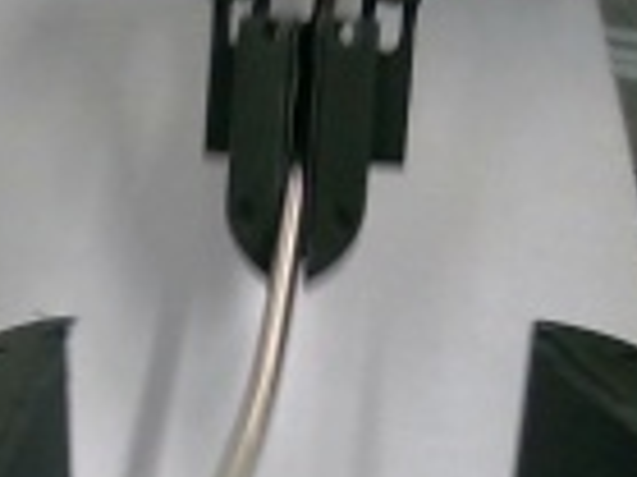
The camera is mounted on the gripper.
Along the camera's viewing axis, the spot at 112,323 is 19.4 centimeters out.
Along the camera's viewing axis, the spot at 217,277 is 20.5 centimeters out.
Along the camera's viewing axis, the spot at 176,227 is 21.2 centimeters out.
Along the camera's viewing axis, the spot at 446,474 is 18.2 centimeters out.
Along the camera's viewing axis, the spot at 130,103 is 23.5 centimeters out.
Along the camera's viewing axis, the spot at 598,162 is 24.2 centimeters out.
